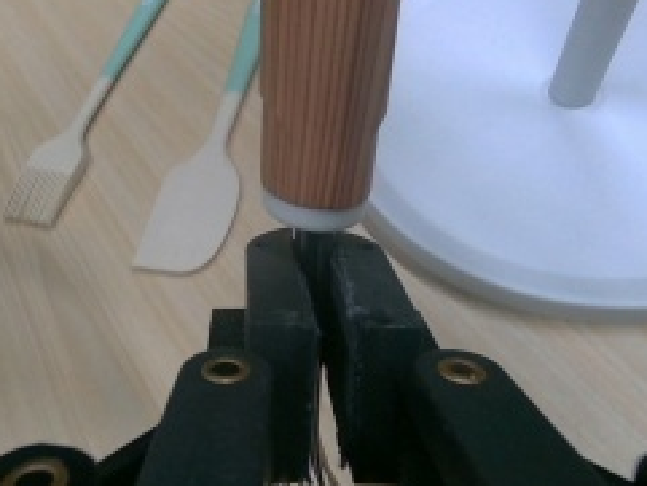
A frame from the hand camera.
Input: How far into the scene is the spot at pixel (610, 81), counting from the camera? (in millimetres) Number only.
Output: 270
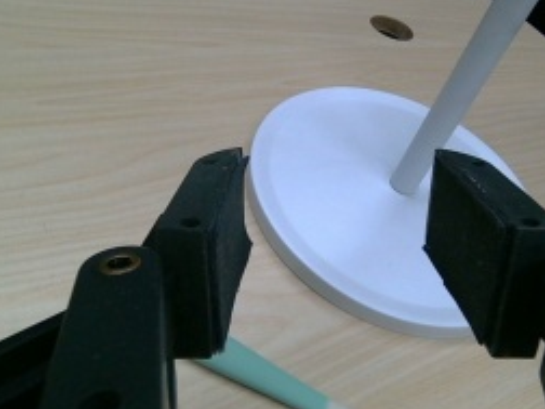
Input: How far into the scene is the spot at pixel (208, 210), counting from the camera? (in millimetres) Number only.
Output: 85
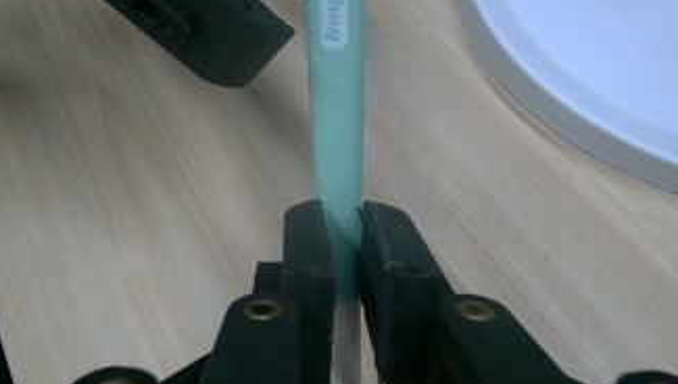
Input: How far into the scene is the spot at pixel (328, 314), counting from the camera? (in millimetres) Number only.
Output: 71
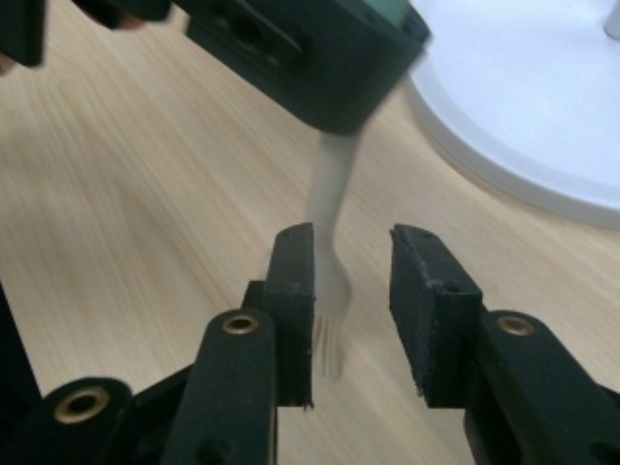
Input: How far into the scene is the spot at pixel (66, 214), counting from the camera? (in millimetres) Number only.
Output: 207
